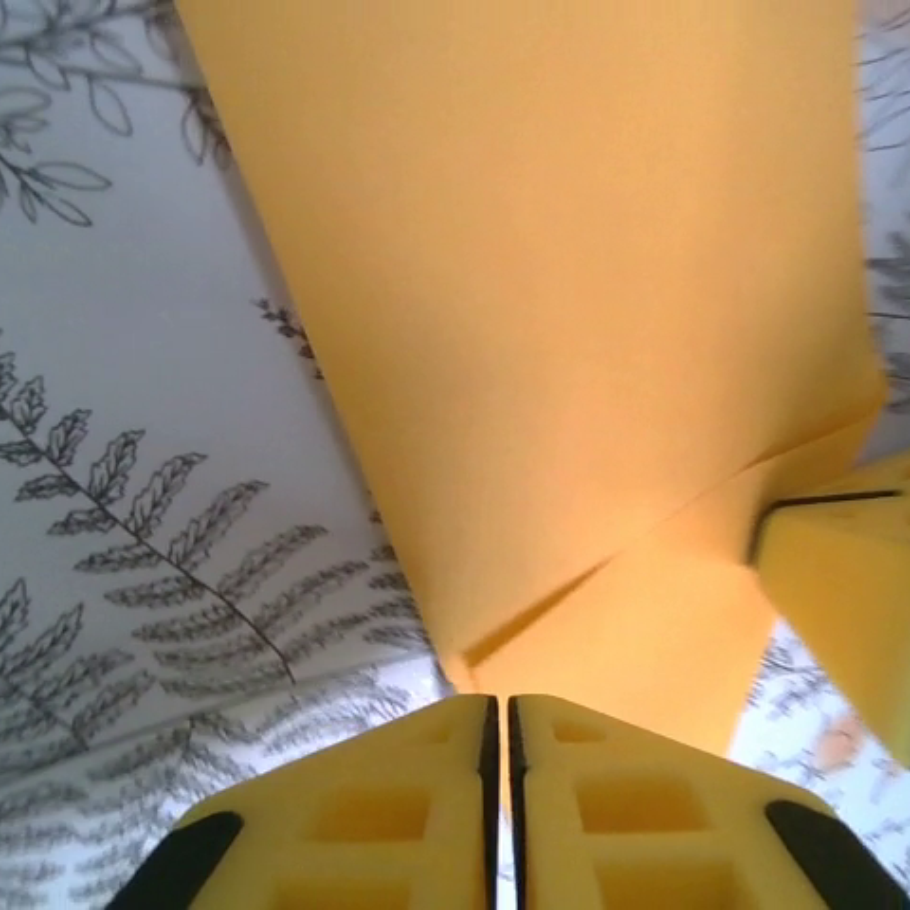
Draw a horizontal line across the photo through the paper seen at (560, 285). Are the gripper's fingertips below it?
Yes.
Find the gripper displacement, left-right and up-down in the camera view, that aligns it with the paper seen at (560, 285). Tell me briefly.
0.8 centimetres to the right and 4.9 centimetres up, roughly.
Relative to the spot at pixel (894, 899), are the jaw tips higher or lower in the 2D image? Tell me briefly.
The jaw tips are higher in the 2D image.
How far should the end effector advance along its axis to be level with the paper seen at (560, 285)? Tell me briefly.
The paper seen at (560, 285): 3.1 centimetres.
